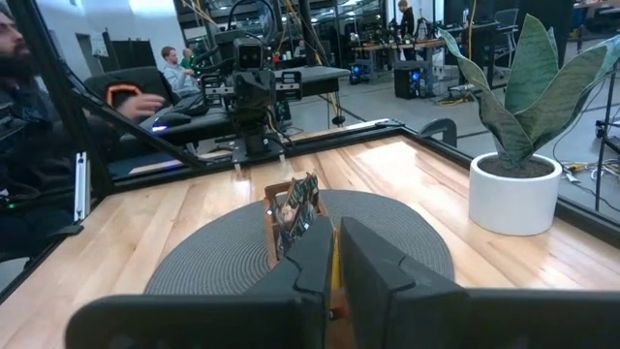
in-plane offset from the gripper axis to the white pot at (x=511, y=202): right by 8.9 inches, then down by 3.9 inches
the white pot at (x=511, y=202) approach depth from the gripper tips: 9.2 inches
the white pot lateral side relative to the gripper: right
